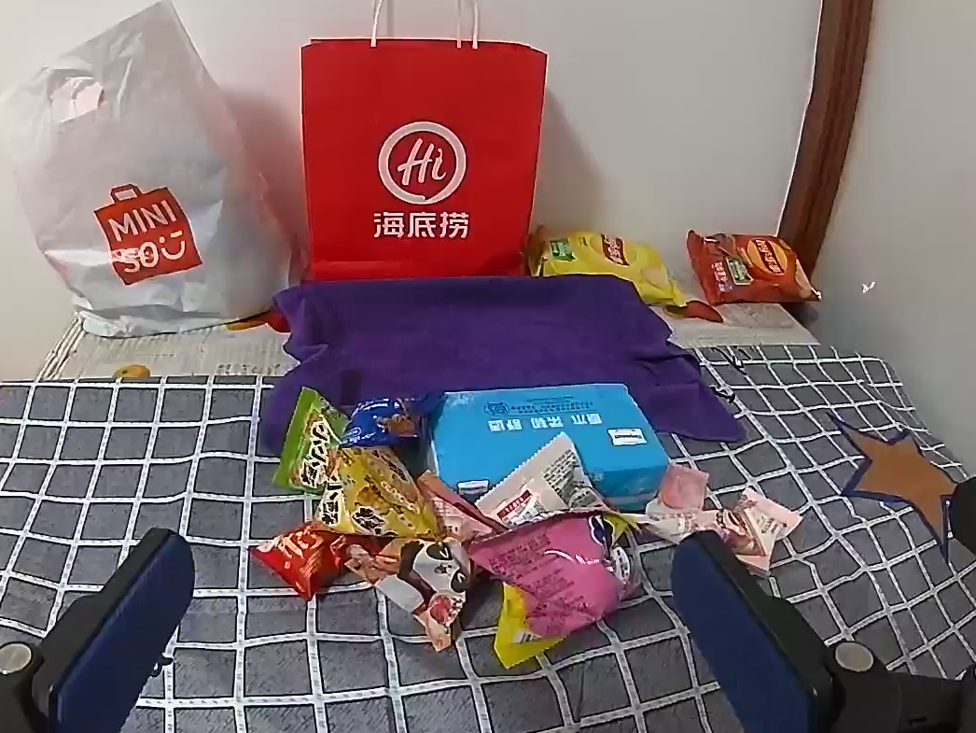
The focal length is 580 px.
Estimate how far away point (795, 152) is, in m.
0.686
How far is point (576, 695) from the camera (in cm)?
26.5
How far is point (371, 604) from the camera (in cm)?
31.8
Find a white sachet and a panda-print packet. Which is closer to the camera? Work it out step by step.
White sachet: at (538, 484), depth ~ 33.3 cm
Panda-print packet: at (436, 577), depth ~ 29.4 cm
Compare the depths: 29.4 < 33.3
Closer to the camera: panda-print packet
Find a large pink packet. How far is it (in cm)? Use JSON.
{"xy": [552, 568], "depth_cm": 27.4}
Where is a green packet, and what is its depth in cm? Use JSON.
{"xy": [310, 442], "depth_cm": 37.6}
